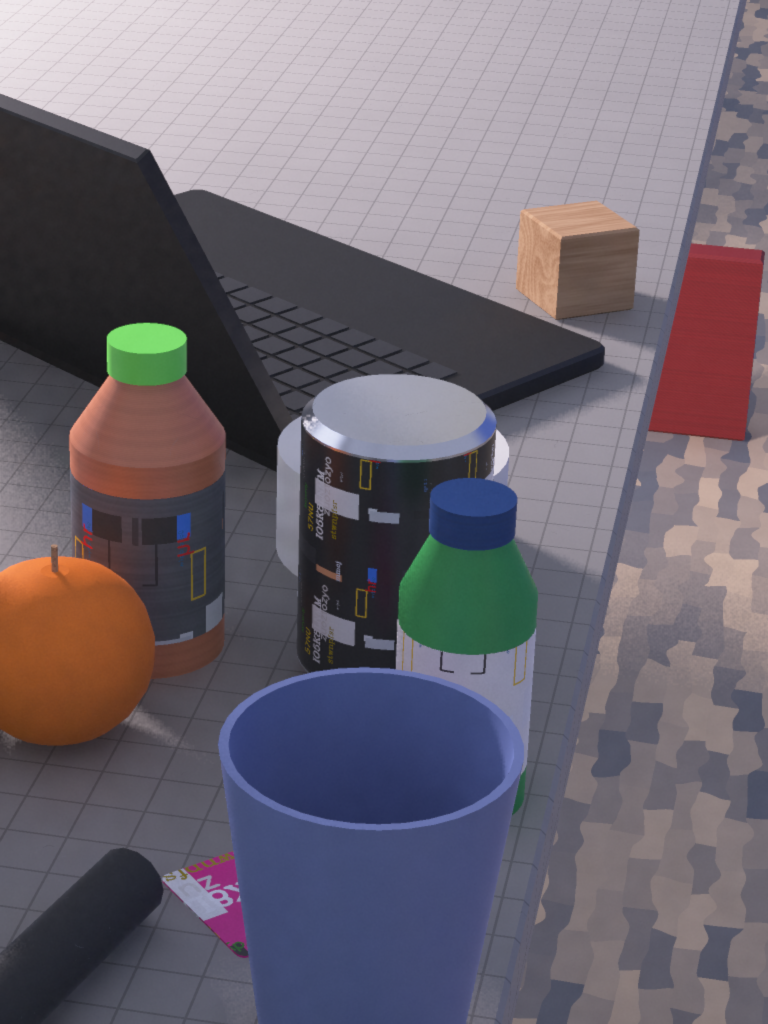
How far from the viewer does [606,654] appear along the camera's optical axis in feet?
8.925

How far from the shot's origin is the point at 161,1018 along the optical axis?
0.787 meters

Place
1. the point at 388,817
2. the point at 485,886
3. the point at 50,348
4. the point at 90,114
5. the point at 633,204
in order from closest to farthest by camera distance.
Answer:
the point at 485,886 → the point at 388,817 → the point at 50,348 → the point at 633,204 → the point at 90,114

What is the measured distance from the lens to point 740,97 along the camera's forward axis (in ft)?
15.068

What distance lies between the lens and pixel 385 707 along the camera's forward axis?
0.776m

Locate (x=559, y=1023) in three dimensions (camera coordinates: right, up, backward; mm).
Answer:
(151, -439, -2144)

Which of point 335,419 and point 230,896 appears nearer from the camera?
point 230,896

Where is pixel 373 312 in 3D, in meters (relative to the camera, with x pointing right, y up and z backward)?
(-0.005, 0.103, -1.293)

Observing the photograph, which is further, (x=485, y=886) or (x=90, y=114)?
(x=90, y=114)

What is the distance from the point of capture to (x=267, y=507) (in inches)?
43.81

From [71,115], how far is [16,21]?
226 millimetres

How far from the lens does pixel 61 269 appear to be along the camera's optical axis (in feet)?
3.737

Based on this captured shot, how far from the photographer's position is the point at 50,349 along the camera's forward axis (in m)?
1.234

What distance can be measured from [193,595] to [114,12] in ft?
3.162

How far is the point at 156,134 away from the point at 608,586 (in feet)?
2.011

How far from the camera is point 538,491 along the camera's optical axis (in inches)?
44.75

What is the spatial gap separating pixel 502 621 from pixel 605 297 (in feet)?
1.654
